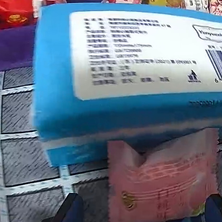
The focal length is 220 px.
What's the 3D distance the blue tissue pack near (148, 69) to the pink snack packet near (163, 182)? Answer: My estimate is 2.3 in.
i need the depth for the blue tissue pack near (148, 69) Answer: About 4.1 in.
What's the z-distance of the pink snack packet near (163, 182) from the camera? Answer: Estimated at 4.6 in.
Would a ruler show the pink snack packet near (163, 182) as wider than 0.8 in? (yes/no) Answer: Yes
